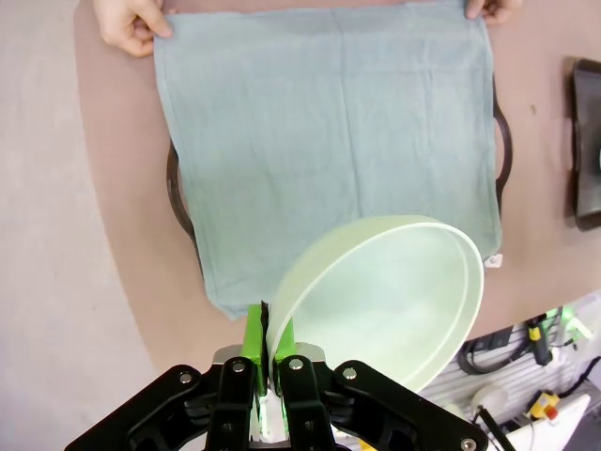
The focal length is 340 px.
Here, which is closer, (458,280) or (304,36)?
(458,280)

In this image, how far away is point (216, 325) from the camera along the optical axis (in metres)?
0.449

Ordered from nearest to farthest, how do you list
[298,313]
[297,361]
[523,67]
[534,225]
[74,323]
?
1. [297,361]
2. [298,313]
3. [523,67]
4. [534,225]
5. [74,323]

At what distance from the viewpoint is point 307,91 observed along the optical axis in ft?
1.189

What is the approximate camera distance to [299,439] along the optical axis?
0.077 meters

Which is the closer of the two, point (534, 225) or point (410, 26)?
point (410, 26)

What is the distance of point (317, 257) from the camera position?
0.431 ft

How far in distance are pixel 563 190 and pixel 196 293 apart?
0.588m

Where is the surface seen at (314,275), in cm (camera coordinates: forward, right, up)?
(12.3, 0.8, -1.6)

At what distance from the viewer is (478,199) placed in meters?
0.411

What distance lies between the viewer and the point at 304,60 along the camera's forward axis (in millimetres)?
345

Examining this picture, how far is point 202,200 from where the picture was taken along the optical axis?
15.39 inches

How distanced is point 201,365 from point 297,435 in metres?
0.437

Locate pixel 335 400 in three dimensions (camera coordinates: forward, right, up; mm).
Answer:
(99, 14, -54)

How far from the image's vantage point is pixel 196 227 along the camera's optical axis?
39.1cm

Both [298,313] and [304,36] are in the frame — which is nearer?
[298,313]

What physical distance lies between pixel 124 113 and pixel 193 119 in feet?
0.307

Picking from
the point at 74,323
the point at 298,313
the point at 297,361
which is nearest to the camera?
the point at 297,361

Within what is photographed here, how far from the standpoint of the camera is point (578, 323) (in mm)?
650

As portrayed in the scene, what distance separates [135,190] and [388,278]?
33.9cm

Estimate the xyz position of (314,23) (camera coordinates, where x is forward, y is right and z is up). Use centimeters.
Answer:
(34.3, 2.4, 24.1)

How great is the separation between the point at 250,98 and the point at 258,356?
1.038ft

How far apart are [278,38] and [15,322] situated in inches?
59.47
